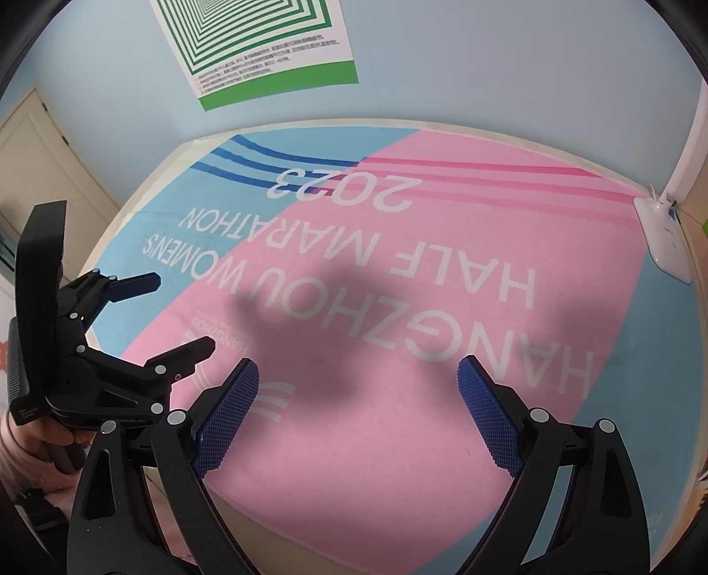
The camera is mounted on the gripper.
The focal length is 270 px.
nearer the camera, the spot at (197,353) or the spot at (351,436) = The spot at (197,353).
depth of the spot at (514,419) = 6.6cm.
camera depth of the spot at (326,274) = 28.1cm.
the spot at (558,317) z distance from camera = 20.6cm.
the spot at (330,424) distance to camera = 20.5cm.
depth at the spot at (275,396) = 22.5cm.
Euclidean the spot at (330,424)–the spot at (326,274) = 14.9cm.
